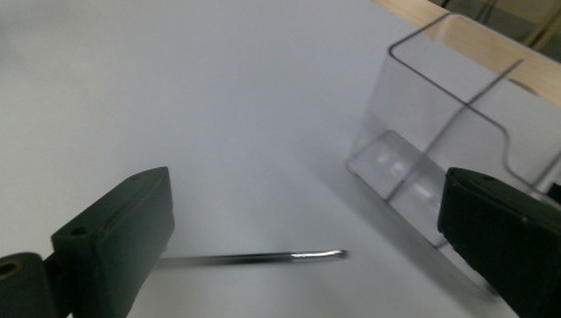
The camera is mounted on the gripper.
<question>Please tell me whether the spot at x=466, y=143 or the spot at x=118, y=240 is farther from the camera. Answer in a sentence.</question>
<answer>Between the spot at x=466, y=143 and the spot at x=118, y=240, the one lying at greater depth is the spot at x=466, y=143.</answer>
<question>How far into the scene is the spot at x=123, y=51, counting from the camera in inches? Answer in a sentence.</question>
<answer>The z-distance from the camera to the spot at x=123, y=51 is 11 inches.</answer>
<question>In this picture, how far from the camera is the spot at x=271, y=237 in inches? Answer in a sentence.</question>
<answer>The estimated depth of the spot at x=271, y=237 from the camera is 7 inches.</answer>
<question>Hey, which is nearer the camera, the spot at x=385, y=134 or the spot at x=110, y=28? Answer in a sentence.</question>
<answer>Looking at the spot at x=385, y=134 and the spot at x=110, y=28, what sits nearer the lens is the spot at x=385, y=134.</answer>
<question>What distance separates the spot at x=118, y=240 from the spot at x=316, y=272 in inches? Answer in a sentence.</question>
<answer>Measured point to point, the spot at x=118, y=240 and the spot at x=316, y=272 are 6 inches apart.</answer>
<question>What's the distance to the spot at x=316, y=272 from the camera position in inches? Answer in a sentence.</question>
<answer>The camera sees the spot at x=316, y=272 at a depth of 7 inches.</answer>
